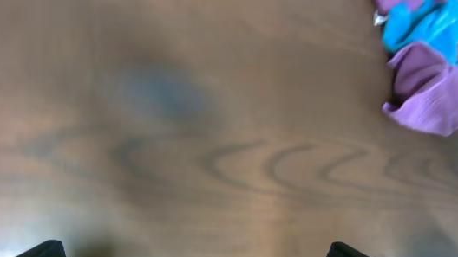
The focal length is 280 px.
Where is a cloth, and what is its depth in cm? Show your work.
Position in the image: (430, 86)
Edges: (422, 131), (434, 49)
Size in the image = √((434 - 422)² + (131 - 49)²) = 83 px
True size ≈ 14.1 cm
Distance = focal length · true size / size in the image = 280 · 14.1 / 83 = 47.6 cm
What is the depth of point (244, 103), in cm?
41.2
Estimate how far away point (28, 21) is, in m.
0.337
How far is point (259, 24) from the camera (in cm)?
44.9
